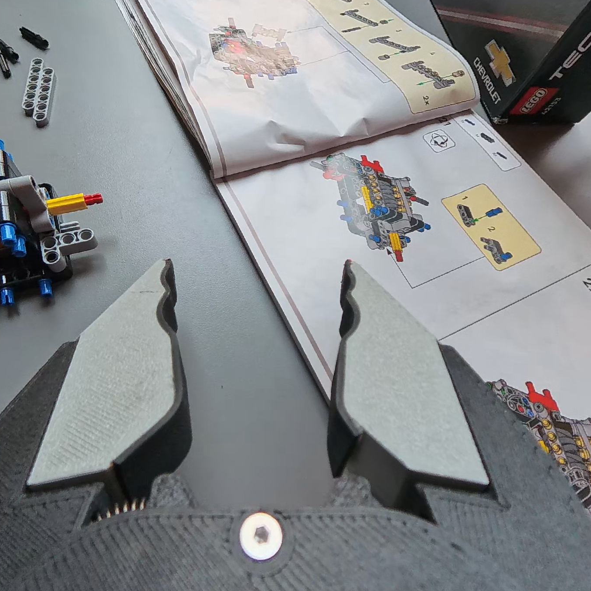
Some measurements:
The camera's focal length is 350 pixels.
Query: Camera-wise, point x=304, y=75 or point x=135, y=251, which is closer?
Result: Point x=135, y=251.
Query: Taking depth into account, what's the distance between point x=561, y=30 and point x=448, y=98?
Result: ~6.0 centimeters.
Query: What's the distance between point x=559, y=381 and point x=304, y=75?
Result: ~23.2 centimeters.
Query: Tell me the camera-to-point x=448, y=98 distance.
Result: ~24.2 centimeters.
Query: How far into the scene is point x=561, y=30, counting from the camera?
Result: ~21.4 centimeters.
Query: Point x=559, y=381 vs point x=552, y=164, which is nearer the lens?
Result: Point x=559, y=381.
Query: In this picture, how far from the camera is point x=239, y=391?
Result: ~15.5 centimeters.
